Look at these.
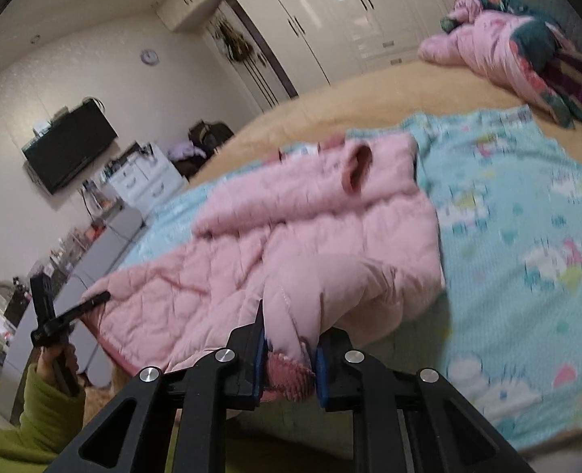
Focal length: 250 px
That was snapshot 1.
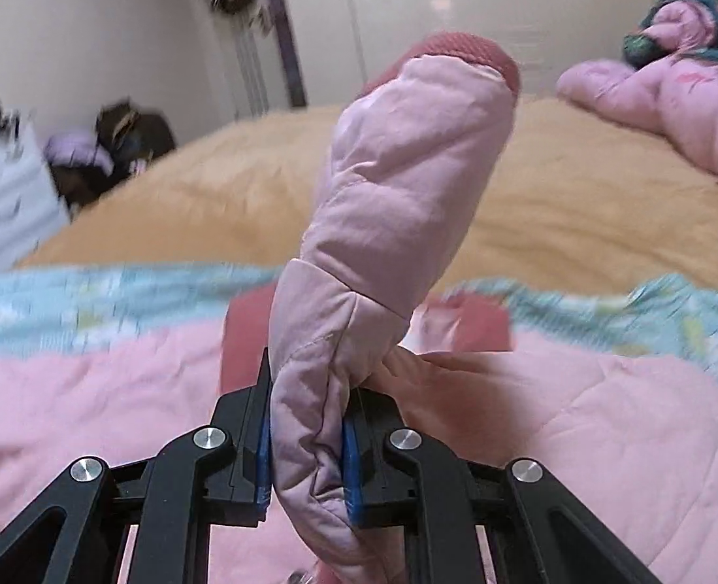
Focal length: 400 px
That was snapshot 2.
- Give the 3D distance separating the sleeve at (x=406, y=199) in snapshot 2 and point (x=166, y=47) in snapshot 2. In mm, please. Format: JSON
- {"estimate_mm": 3108}
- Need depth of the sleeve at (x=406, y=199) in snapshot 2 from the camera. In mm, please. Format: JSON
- {"estimate_mm": 85}
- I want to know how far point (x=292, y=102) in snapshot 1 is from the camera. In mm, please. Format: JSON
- {"estimate_mm": 1664}
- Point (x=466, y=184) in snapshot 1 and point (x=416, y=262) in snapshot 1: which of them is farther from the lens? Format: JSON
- {"estimate": "point (x=466, y=184) in snapshot 1"}
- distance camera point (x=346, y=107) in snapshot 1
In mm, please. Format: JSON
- {"estimate_mm": 928}
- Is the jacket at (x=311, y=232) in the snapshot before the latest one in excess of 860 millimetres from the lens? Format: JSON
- {"estimate": false}
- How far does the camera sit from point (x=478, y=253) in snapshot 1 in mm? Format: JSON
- {"estimate_mm": 236}
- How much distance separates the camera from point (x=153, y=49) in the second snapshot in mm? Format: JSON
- {"estimate_mm": 2135}
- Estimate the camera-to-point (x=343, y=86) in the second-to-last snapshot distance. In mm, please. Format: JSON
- {"estimate_mm": 1347}
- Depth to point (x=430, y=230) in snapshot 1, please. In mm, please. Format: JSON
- {"estimate_mm": 263}
